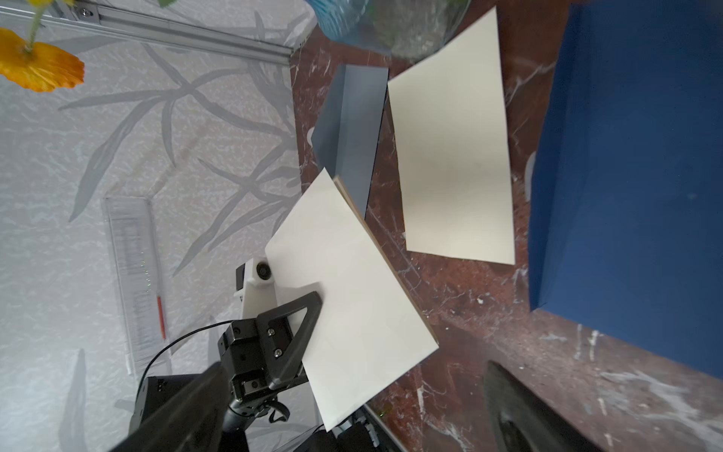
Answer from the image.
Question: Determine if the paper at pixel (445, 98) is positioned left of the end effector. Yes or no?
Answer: No.

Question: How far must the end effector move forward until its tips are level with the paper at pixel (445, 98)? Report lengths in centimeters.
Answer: Approximately 24 cm.

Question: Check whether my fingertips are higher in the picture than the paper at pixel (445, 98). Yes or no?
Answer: No.

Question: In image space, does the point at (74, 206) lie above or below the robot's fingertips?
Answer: Above.

